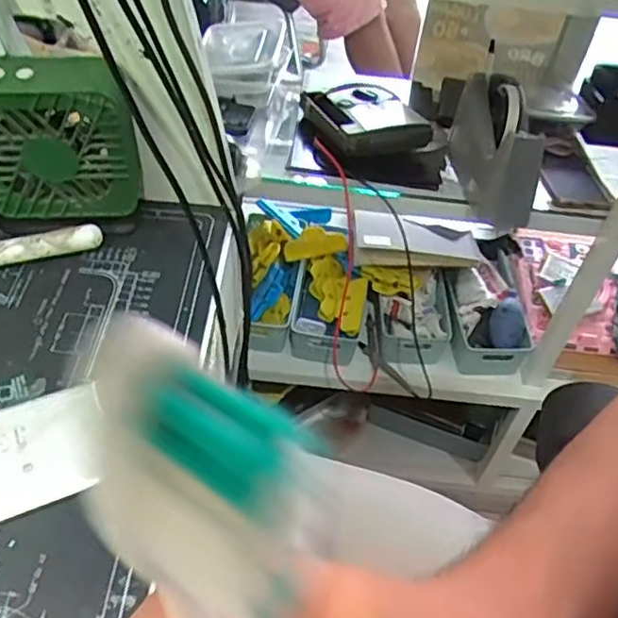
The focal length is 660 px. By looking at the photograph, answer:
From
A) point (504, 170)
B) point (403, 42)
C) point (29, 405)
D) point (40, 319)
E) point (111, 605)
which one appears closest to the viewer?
point (111, 605)

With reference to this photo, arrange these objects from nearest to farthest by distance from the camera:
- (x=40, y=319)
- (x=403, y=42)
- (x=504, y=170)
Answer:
(x=40, y=319) < (x=504, y=170) < (x=403, y=42)

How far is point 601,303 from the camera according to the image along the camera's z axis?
1.084 metres

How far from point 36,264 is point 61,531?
0.187m

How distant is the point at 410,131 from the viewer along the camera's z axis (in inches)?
33.17

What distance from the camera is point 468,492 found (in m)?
1.242

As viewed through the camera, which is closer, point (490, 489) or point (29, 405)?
point (29, 405)

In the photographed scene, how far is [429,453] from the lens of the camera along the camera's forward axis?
1.246m

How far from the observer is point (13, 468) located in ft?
1.107

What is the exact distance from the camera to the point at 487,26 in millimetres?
939

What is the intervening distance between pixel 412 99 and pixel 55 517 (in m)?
0.772

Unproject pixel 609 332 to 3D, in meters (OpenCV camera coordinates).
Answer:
(0.484, 0.038, 1.053)

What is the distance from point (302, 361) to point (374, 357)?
11.3cm

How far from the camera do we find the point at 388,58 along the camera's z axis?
1486 millimetres

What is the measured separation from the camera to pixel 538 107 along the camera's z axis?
91.1 centimetres

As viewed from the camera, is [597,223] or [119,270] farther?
[597,223]

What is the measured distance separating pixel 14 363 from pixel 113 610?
0.159m

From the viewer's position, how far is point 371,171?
2.744 ft

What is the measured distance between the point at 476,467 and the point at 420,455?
4.17 inches

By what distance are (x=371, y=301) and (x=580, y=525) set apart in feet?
2.712

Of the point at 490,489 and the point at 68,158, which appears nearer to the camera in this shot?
the point at 68,158

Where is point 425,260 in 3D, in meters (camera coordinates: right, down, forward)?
(0.182, -0.075, 1.024)

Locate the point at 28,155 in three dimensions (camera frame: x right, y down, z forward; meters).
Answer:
(-0.172, -0.094, 0.406)
